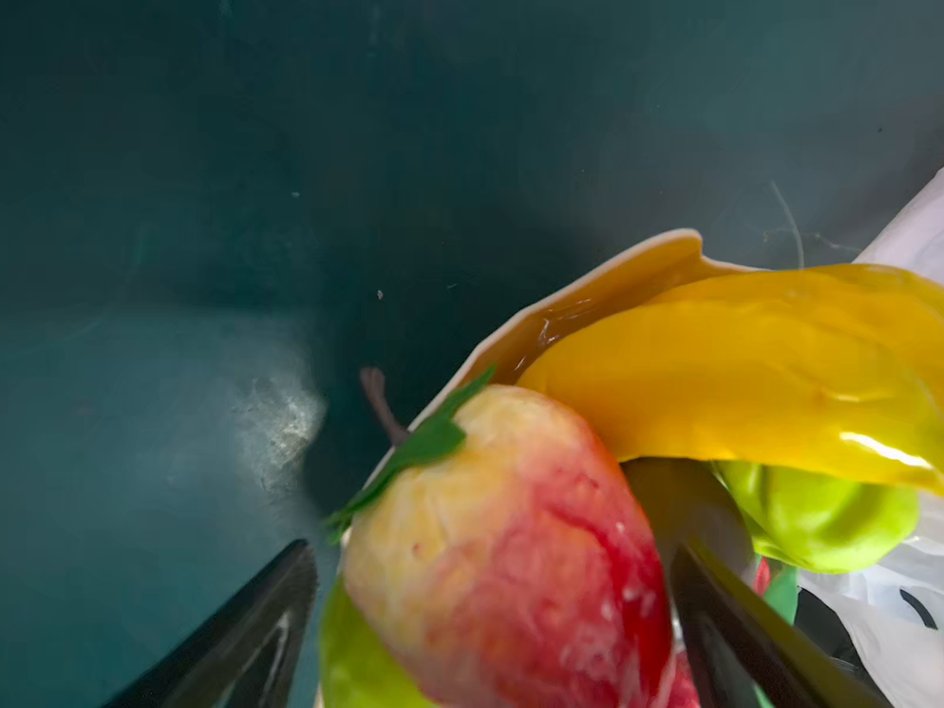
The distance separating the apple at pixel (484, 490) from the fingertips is 0.04m.
